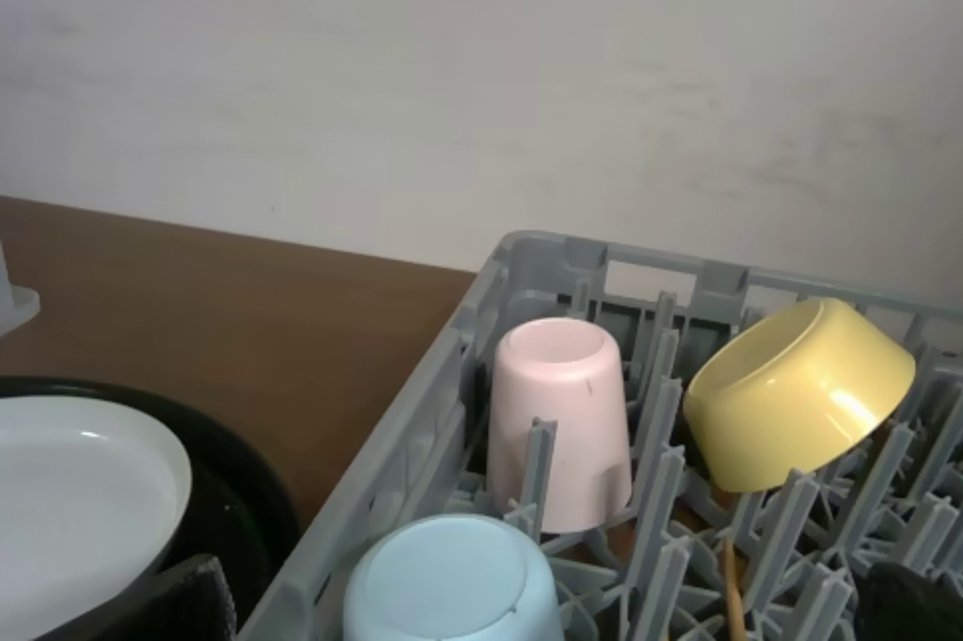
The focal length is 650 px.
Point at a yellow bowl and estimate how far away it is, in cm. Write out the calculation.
Location: (803, 385)
Opposite edges: (698, 440), (894, 342)
Size in the image = sqrt((894 - 698)^2 + (440 - 342)^2) = 219 px
Real size ≈ 10.5 cm
Depth = focal length * real size / size in the image = 650 * 10.5 / 219 = 31.2 cm
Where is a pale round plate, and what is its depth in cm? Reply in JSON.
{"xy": [48, 477], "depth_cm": 32.5}
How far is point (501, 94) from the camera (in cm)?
54.9
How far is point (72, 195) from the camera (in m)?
0.654
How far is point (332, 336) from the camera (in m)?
0.495
